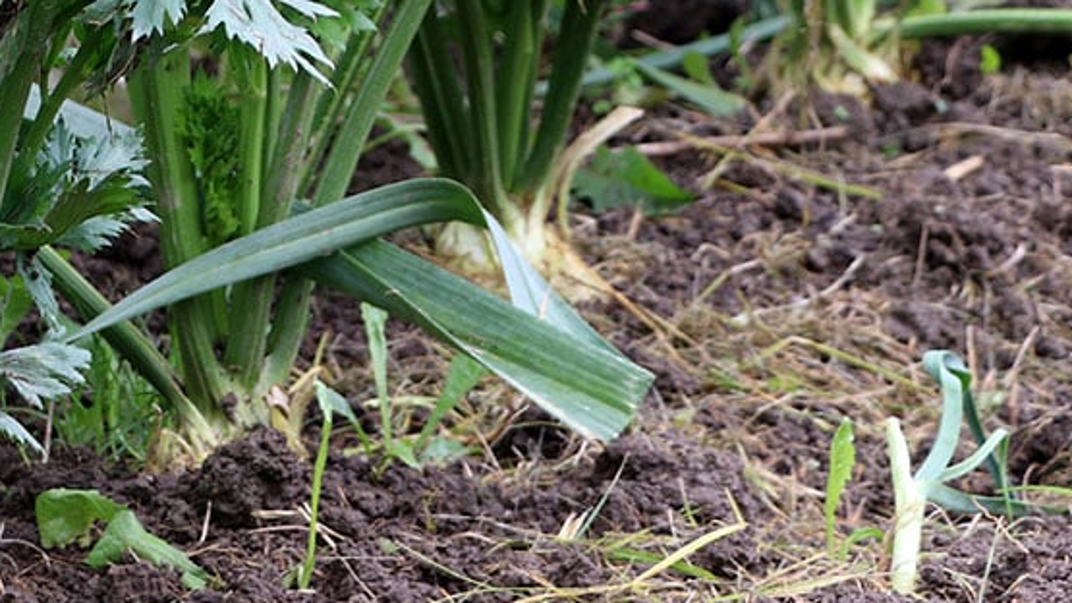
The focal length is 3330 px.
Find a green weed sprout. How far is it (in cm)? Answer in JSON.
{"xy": [943, 468], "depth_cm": 115.8}
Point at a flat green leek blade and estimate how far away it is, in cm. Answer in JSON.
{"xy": [425, 296], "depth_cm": 109.0}
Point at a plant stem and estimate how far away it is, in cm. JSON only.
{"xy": [84, 300], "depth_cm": 112.4}
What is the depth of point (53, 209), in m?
1.014
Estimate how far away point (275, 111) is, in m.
1.151
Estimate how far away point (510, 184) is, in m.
1.336
